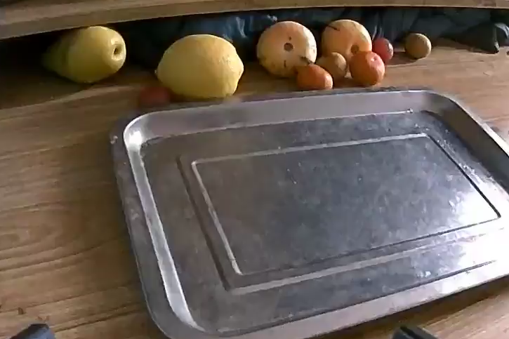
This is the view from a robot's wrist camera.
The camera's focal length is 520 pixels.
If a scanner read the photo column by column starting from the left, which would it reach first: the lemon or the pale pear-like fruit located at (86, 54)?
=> The pale pear-like fruit
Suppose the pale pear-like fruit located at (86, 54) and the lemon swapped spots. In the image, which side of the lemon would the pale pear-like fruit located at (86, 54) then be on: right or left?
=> Right
